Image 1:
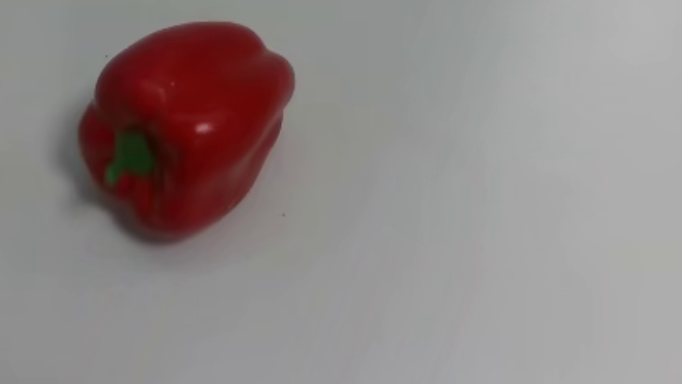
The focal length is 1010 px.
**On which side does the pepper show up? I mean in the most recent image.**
left

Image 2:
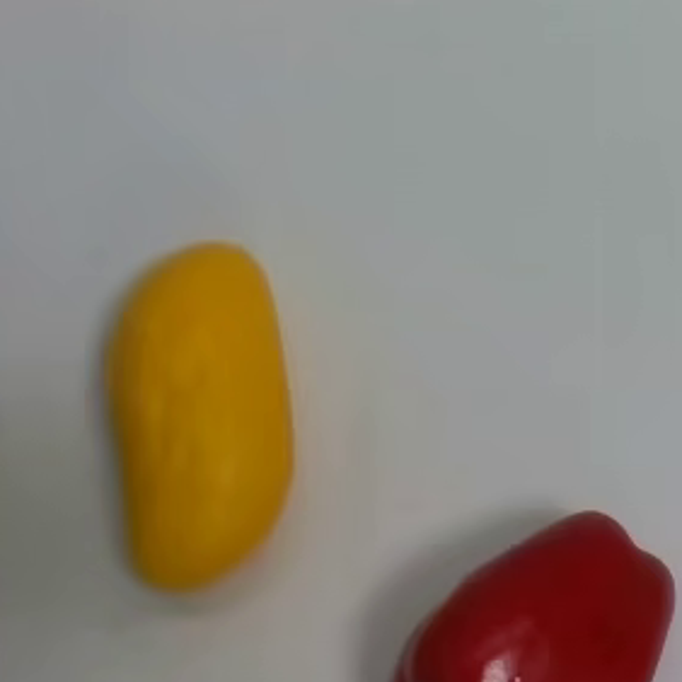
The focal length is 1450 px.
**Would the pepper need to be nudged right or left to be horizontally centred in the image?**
left

